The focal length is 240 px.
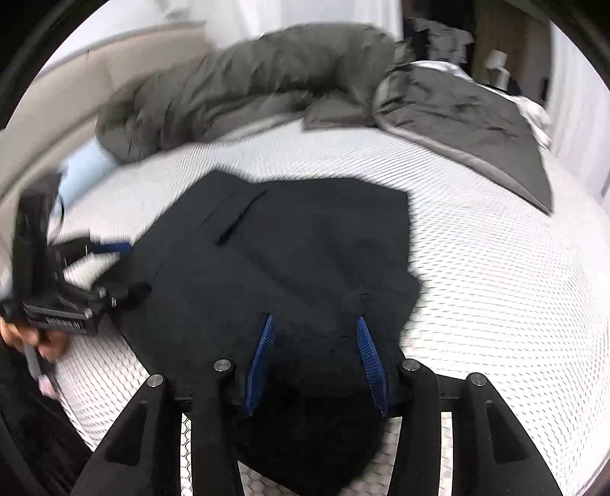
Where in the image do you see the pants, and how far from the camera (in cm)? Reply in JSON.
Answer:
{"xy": [297, 248], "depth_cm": 18.9}

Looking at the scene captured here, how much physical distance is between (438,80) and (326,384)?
99.1 cm

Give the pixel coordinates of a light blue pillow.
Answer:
[84, 168]

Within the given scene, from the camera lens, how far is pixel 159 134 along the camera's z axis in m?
0.525

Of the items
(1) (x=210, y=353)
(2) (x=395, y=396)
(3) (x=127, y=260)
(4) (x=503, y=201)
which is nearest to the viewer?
(2) (x=395, y=396)

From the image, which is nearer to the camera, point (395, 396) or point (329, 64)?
point (395, 396)

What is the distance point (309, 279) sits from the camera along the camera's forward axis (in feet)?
0.563

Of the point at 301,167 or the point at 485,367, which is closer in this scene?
the point at 485,367

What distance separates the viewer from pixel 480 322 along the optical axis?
17.7cm

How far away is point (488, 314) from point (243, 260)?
236mm

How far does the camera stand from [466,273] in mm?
217

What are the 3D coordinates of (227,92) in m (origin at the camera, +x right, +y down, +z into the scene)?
(-0.249, -0.471, 0.504)

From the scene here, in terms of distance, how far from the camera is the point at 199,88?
18.15 inches

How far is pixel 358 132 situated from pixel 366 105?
0.353 feet

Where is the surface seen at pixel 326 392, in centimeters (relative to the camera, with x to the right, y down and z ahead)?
(0.7, 7.7, 12.1)

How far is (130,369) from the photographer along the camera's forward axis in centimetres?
14.4

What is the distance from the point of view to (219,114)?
0.532 m

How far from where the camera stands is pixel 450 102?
0.557 metres

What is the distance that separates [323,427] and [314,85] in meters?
0.801

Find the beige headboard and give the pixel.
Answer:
(57, 107)
